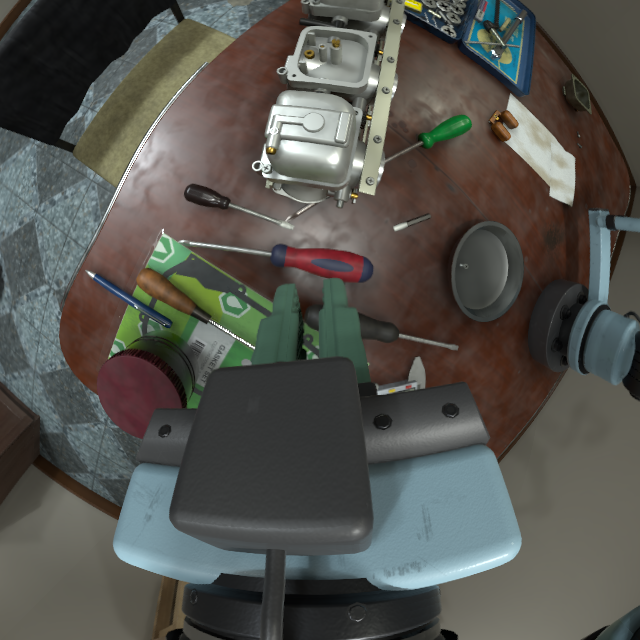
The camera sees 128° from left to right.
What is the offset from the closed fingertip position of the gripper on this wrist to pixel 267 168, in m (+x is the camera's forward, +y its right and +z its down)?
(0.015, -0.032, -0.092)

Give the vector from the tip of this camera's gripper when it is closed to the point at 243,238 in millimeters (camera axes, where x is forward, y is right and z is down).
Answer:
(133, -78, -77)

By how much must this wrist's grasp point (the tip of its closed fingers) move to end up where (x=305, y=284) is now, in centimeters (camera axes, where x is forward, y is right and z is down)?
(15.8, -1.2, -3.0)

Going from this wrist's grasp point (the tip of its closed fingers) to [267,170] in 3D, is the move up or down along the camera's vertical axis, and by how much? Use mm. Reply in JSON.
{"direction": "up", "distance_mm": 90}

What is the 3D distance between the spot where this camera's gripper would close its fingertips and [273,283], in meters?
0.162

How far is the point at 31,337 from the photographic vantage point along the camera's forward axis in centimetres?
89.1

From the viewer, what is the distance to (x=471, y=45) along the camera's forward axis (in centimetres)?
24.3

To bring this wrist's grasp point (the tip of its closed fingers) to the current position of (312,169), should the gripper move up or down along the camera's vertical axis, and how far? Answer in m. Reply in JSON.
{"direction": "up", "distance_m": 0.082}

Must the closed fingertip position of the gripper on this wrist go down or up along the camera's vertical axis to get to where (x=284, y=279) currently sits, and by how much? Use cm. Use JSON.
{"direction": "up", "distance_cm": 3.5}

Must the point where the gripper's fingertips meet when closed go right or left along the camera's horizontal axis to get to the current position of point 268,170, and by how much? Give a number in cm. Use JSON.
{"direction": "left", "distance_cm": 3.0}

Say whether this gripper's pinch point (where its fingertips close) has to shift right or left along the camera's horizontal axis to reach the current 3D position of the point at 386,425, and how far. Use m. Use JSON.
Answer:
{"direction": "right", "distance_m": 0.020}

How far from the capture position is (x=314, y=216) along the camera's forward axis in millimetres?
296

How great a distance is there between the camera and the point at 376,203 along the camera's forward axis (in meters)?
0.301

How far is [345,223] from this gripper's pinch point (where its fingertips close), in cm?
17.7

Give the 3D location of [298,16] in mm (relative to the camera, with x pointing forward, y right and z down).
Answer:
(214, -27, -381)

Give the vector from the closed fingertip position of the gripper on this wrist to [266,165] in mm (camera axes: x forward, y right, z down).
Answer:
(13, -32, -94)

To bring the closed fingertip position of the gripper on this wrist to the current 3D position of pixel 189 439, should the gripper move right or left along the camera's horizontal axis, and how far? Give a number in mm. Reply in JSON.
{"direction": "left", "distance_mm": 19}
